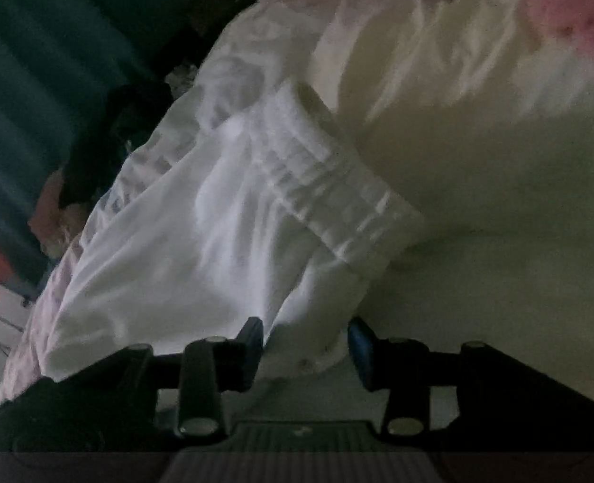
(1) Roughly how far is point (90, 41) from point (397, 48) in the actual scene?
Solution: 140.8 centimeters
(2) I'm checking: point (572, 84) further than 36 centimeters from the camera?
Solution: no
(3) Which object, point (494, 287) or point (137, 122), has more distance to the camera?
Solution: point (137, 122)
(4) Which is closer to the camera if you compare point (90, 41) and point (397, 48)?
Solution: point (397, 48)
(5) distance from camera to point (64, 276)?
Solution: 48.4 centimeters
